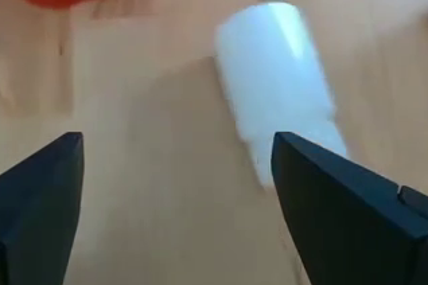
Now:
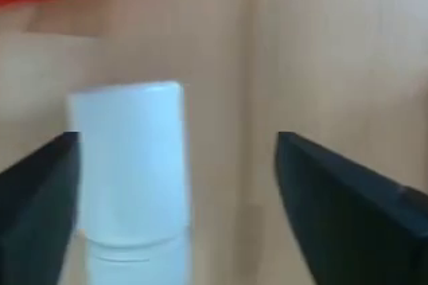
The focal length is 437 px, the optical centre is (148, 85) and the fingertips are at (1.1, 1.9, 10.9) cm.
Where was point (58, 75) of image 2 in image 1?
[120, 48]
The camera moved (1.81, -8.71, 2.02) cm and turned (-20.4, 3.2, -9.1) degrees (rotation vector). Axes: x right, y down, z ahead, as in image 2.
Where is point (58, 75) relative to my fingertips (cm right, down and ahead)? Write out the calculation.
Match in image 1: (120, 48)
Lens distortion: small
Without the rotation = (120, 48) rotated by (20.4, -3.2, 9.1) degrees = (111, -128)
Shift in y = -128 - 75 = -203 px
Pixels from centre = -128 - 85 = -213 px
Depth = (focal length * move down - pixels from centre * move ahead) / shift = (437 * (-8.71) - (-213) * 2.02) / (-203) = (-3806.27 - (-430.26)) / (-203) = -3376.01 / (-203) = 16.6 cm
Right of the camera = (x - centre x) * depth / focal length = (58 - 148) * 16.6 / 437 = -3.4 cm
Down from the camera = (y - centre y) * depth / focal length = (75 - 85) * 16.6 / 437 = -0.4 cm
Offset = (right, down, depth) - fingertips = (-3.4, -0.4, 16.6) - (1.1, 1.9, 10.9) = (-4.5, -2.3, 5.7) cm
If I closed now, would that point be between the fingertips? no
